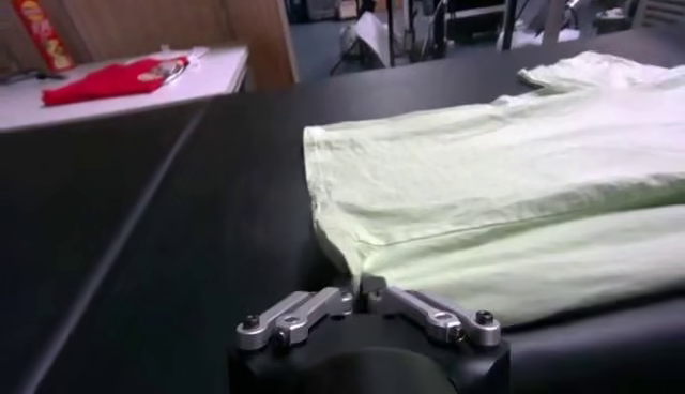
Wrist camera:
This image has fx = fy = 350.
- Is the spot at (243,264) more than 50 cm from where the picture was taken? Reply YES or NO.
- NO
- How far into the scene is the spot at (518,376), counting from the camera?
- 18.5 cm
- In three-dimensional space, how far apart are the spot at (181,274) and the spot at (265,243)?
- 7.0 cm
- Work out which of the spot at (181,274) and the spot at (102,139) is closer to the camera.
- The spot at (181,274)
- Report the depth value at the spot at (265,243).
- 29.8 cm
- Can you measure the spot at (102,139) to the spot at (40,216)?
- 20.7 cm
